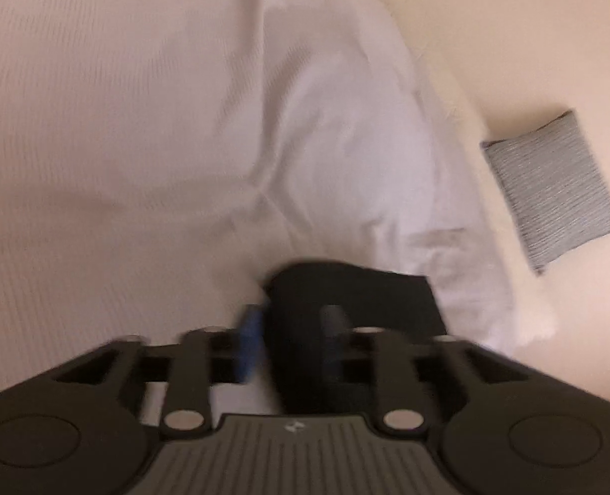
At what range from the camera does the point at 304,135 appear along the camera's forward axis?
1.055ft

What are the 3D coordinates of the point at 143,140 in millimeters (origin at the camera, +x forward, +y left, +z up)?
(194, 93, 61)

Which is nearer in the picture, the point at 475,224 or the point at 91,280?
the point at 91,280

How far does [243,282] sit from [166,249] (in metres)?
0.055

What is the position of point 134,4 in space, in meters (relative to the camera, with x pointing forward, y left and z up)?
(0.207, 0.124, 0.174)

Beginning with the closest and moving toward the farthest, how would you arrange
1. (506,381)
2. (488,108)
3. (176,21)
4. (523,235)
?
1. (506,381)
2. (176,21)
3. (523,235)
4. (488,108)

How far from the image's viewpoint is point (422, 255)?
0.569 m

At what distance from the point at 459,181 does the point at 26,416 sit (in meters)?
0.849

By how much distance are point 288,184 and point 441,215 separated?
0.445 metres

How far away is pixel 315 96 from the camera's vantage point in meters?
0.333

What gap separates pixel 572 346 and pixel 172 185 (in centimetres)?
125.3

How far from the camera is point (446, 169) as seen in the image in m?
0.717

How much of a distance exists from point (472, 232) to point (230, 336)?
767 millimetres

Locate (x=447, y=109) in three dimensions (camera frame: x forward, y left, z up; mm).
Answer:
(1082, -463, 437)

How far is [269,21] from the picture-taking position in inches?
12.80

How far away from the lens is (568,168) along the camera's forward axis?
969 millimetres

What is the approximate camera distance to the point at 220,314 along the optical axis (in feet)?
0.654

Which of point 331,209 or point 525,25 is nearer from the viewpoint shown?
point 331,209

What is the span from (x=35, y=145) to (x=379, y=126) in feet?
1.167

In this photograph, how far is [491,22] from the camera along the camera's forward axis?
1172mm

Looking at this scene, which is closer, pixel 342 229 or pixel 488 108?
pixel 342 229

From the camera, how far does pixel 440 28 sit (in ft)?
4.144

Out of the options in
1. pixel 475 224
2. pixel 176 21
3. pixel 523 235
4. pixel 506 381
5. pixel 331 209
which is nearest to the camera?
pixel 506 381
